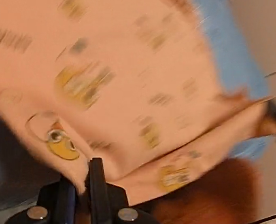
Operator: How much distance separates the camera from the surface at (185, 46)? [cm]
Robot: 33.6 centimetres
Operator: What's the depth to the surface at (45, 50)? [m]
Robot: 0.149 metres
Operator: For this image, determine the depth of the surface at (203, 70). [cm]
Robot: 35.8 centimetres
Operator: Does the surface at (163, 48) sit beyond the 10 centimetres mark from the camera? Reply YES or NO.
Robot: YES
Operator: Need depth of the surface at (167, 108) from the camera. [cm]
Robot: 24.3 centimetres
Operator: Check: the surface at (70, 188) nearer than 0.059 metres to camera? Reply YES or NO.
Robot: NO
